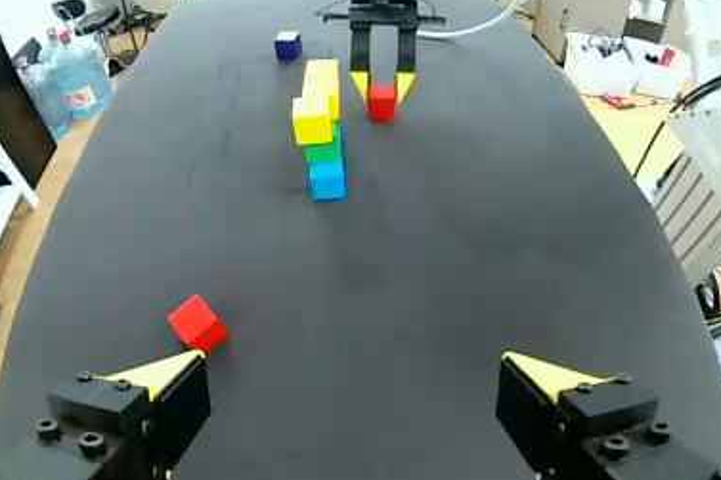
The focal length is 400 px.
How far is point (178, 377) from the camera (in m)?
0.089
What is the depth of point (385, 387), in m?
0.268
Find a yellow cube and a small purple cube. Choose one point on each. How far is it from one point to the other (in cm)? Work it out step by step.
Yellow cube: at (308, 111), depth ≈ 32.6 cm
Small purple cube: at (287, 44), depth ≈ 53.8 cm
Difference across the image ≈ 16.6 cm
Depth difference = 53.8 - 32.6 = 21.2 cm
Distance = sqrt(difference across the image^2 + depth difference^2) = sqrt(16.6^2 + 21.2^2) = 26.9 cm
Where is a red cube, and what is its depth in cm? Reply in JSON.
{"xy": [194, 318], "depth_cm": 27.8}
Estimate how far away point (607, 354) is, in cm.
26.4
